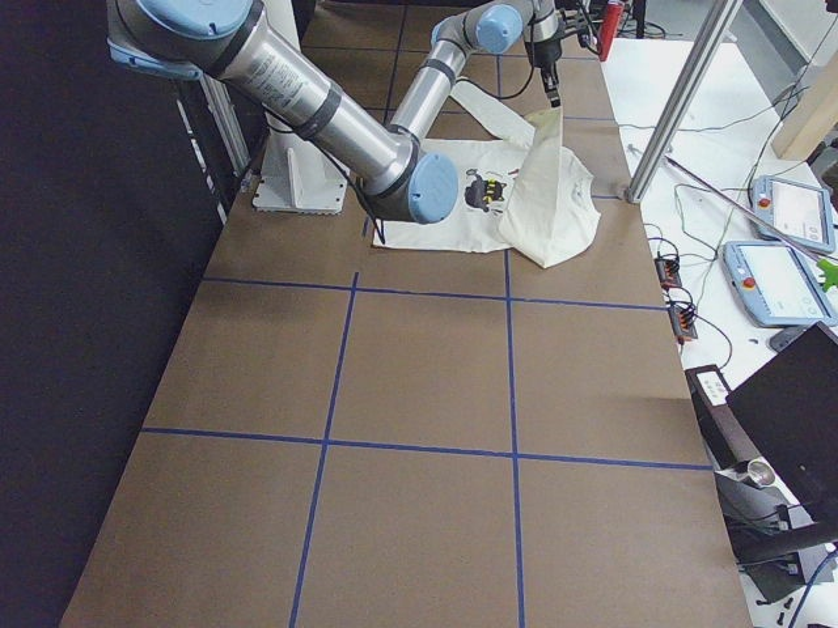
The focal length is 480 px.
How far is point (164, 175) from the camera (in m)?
1.13
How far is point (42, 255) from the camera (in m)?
0.79
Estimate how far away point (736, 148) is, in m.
1.76
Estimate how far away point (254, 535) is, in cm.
91.6
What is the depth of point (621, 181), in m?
1.49
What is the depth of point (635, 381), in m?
1.10
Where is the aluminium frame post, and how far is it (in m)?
(718, 21), 1.015 m
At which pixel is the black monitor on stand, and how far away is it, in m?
(771, 438), 0.927 m
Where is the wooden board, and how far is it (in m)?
(812, 118), 1.592 m
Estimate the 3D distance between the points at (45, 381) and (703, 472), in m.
1.24
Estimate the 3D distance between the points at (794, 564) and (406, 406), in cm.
82.5
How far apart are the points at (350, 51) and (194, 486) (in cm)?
169.6
